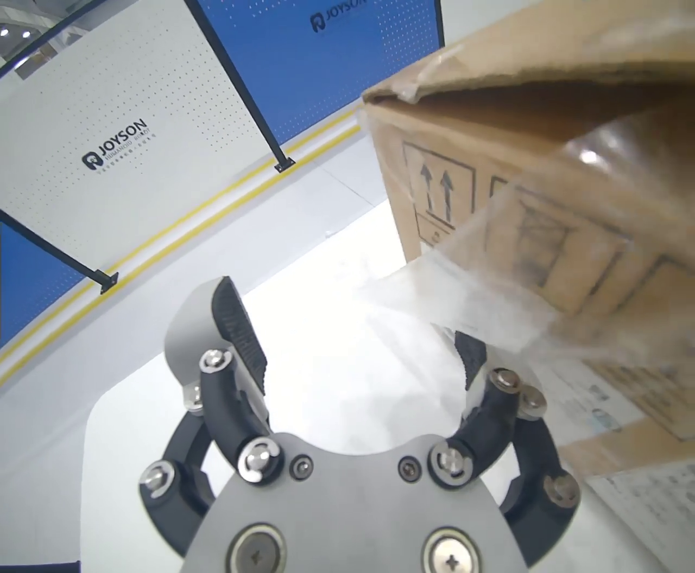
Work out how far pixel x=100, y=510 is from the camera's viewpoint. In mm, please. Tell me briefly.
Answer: Relative to the camera, pixel x=100, y=510 sits at a depth of 208 mm.
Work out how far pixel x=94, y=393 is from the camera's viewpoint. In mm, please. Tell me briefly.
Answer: Relative to the camera, pixel x=94, y=393 sits at a depth of 1140 mm.
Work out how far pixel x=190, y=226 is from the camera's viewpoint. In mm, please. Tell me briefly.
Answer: Relative to the camera, pixel x=190, y=226 sits at a depth of 1725 mm.
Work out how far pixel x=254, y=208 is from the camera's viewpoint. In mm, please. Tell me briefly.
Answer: Relative to the camera, pixel x=254, y=208 sits at a depth of 1635 mm.
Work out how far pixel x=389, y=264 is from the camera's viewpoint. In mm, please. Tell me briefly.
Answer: Relative to the camera, pixel x=389, y=264 sits at a depth of 262 mm.
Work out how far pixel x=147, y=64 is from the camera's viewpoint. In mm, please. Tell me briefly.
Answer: Relative to the camera, pixel x=147, y=64 sits at a depth of 1212 mm.
